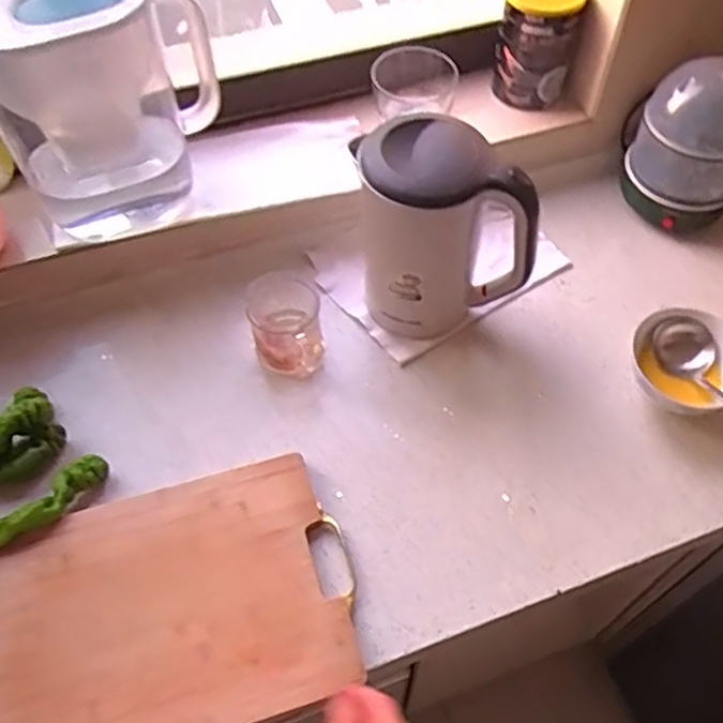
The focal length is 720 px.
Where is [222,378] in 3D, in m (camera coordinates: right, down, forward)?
(-0.169, 0.022, 0.883)

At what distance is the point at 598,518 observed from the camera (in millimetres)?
751

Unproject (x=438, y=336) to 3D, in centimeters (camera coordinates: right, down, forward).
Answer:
(9.6, -3.0, 89.1)

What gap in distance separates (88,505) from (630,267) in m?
0.751

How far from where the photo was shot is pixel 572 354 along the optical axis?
2.856ft

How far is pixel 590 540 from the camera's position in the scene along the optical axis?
734mm

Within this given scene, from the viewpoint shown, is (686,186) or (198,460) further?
(686,186)

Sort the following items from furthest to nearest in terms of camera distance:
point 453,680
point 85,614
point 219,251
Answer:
point 453,680
point 219,251
point 85,614

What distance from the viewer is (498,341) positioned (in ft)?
2.932

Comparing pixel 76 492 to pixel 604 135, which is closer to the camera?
pixel 76 492

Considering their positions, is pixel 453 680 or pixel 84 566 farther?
pixel 453 680

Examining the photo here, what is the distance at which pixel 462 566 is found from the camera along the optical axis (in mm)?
730

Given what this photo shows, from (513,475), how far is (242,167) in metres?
0.495

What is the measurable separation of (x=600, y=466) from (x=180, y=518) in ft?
1.518

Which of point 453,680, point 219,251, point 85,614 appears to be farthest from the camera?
point 453,680

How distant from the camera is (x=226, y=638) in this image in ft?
2.214

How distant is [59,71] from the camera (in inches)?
28.45

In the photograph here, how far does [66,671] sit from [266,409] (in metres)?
0.342

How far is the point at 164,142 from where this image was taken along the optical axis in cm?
86.6

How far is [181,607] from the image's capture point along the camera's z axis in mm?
696

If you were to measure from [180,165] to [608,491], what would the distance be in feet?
2.039

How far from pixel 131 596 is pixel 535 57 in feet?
2.652

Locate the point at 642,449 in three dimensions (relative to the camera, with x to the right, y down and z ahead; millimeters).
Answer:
(320, 100, 799)
